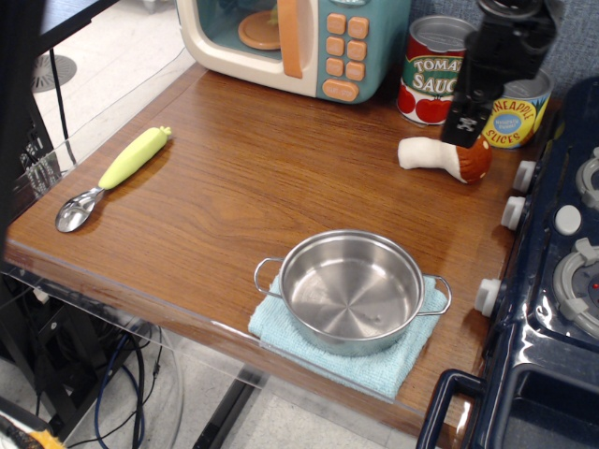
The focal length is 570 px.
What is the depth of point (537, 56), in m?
0.386
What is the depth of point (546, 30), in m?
0.369
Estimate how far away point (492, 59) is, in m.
0.398
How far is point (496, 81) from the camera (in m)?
0.396
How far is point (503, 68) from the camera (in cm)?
40.2
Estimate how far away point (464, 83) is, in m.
0.474
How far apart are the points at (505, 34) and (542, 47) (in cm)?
2.6
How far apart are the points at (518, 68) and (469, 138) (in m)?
0.064
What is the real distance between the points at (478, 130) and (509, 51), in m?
0.059
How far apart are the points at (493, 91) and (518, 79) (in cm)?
2.5
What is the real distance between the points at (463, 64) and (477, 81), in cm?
7.0
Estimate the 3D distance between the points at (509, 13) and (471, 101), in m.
0.062
